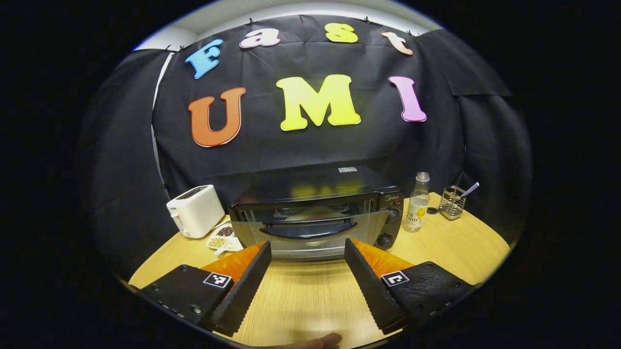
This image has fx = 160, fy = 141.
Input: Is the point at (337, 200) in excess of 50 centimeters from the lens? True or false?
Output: false
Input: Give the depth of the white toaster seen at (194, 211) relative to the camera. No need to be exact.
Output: Depth: 40 centimeters.
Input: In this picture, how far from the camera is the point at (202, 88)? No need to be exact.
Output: 51 centimeters from the camera.
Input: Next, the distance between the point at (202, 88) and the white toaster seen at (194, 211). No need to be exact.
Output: It's about 66 centimeters.
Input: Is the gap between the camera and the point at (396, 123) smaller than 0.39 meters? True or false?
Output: false
